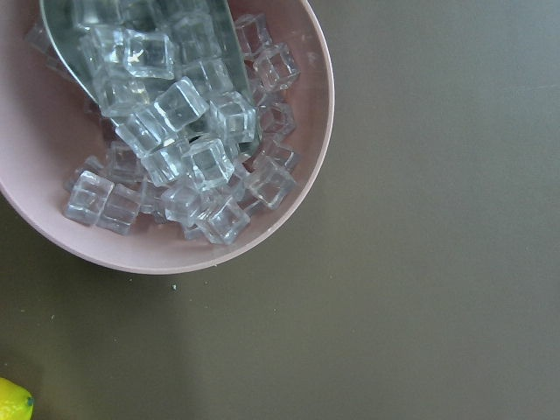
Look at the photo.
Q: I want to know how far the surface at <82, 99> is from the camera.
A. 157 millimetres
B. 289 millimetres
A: B
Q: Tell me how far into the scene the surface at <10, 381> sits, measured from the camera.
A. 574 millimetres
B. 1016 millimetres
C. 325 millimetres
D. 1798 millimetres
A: C
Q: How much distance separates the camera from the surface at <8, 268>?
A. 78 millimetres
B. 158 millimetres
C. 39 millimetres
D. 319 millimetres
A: D
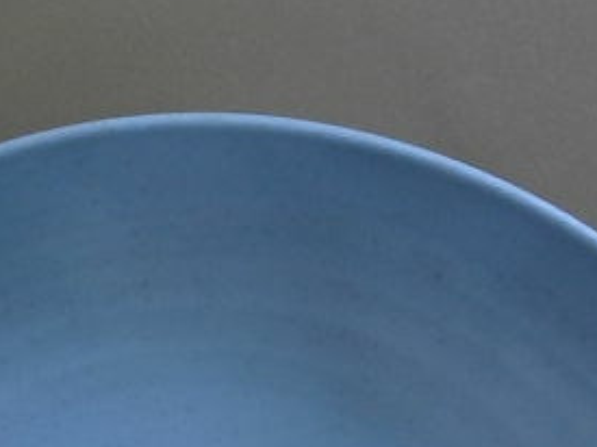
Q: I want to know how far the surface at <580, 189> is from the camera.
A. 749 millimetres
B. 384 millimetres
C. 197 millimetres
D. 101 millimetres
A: C
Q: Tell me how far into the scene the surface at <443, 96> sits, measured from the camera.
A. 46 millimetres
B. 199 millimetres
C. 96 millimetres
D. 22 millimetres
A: B
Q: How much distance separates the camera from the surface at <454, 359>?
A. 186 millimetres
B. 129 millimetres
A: A
